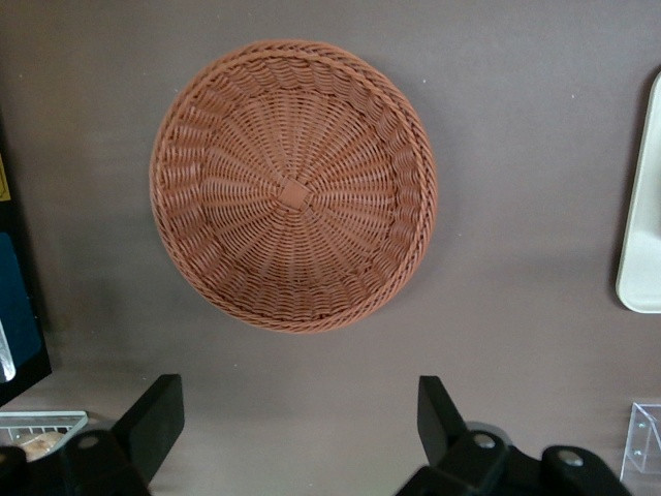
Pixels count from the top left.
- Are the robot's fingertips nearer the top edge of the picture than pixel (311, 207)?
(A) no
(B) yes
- A
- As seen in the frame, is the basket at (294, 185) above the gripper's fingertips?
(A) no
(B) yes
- B
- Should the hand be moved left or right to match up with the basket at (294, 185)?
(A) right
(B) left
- B
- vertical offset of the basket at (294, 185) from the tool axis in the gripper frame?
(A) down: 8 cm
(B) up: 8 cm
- B
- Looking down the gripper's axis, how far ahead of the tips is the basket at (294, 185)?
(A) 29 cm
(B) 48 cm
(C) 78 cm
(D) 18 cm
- A
